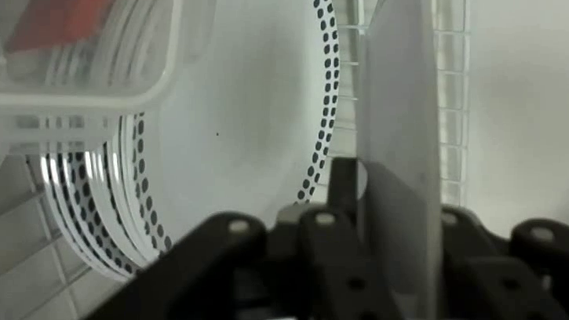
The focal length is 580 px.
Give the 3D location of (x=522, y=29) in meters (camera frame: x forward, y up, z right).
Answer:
(0.521, 0.117, 0.212)

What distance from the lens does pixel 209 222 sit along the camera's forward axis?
124 millimetres

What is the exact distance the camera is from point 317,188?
0.56 metres

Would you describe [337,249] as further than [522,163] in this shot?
No

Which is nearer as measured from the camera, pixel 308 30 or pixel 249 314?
pixel 249 314

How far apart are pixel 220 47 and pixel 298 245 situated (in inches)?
11.81

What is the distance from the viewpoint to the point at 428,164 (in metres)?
0.12

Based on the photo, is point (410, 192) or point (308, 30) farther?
point (308, 30)

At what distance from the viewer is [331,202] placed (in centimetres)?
14.0

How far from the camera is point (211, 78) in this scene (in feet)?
1.31

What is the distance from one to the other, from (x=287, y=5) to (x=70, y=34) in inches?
9.08

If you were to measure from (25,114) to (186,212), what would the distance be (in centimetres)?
15.2

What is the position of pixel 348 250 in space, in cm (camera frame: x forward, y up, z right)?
(11.2, -1.7, 1.2)

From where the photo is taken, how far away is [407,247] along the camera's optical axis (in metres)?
0.13

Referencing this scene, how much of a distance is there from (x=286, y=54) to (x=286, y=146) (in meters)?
0.08

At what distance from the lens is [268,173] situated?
460mm

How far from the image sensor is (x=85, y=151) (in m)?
0.30
